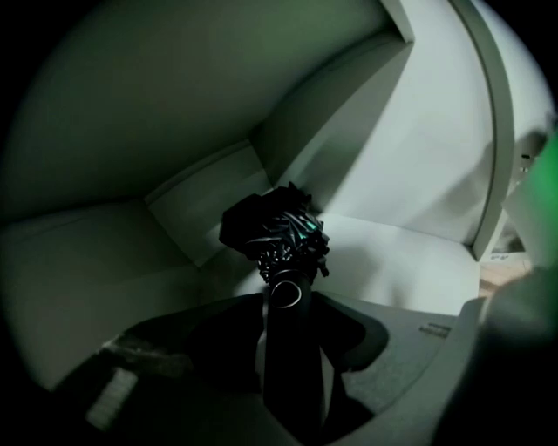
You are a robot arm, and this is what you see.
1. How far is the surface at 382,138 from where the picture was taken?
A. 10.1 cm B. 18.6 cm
A
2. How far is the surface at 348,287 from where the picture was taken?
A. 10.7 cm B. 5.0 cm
A
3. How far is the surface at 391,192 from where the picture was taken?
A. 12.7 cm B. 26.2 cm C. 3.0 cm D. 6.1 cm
A
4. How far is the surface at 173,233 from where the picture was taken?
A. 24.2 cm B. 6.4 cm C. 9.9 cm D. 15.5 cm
A
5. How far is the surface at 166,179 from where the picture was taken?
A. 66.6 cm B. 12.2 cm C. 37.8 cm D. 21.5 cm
D
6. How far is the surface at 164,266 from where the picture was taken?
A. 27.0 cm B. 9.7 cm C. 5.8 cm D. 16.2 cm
D
